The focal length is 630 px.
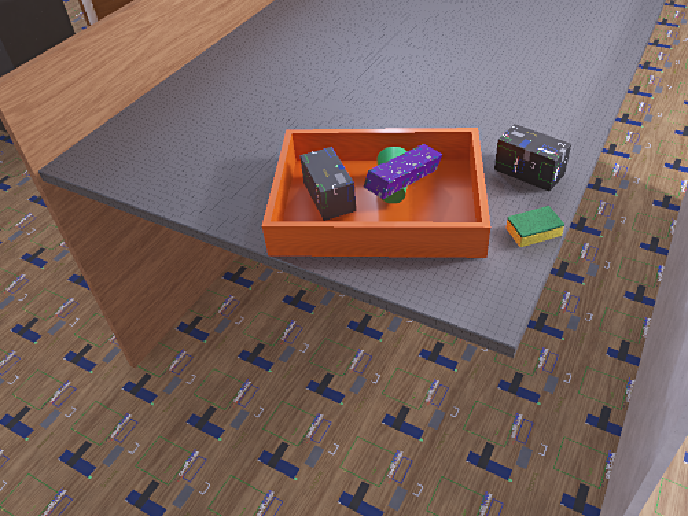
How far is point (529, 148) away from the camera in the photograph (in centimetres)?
121.9

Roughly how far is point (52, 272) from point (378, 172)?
158.3 centimetres

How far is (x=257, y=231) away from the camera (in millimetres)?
1222

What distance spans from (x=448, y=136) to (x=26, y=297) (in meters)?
1.626

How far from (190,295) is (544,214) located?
128.6 centimetres

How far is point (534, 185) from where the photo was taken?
1.259m

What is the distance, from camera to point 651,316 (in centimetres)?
194.3

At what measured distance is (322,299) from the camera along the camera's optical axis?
6.832 ft

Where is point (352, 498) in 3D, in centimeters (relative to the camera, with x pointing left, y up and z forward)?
(-2.1, -60.7, 161.7)

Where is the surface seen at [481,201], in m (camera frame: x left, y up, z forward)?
(-0.247, 0.103, 1.127)

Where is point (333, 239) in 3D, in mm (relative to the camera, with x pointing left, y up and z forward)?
(20, 34, 1129)

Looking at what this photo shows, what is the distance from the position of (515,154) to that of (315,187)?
405mm

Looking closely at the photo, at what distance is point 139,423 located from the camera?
5.943ft

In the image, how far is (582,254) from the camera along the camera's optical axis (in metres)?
2.142

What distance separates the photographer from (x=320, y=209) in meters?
1.220

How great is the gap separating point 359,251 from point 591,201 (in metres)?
1.492

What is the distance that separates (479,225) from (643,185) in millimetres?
1581

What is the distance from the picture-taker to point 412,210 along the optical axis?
4.031 feet
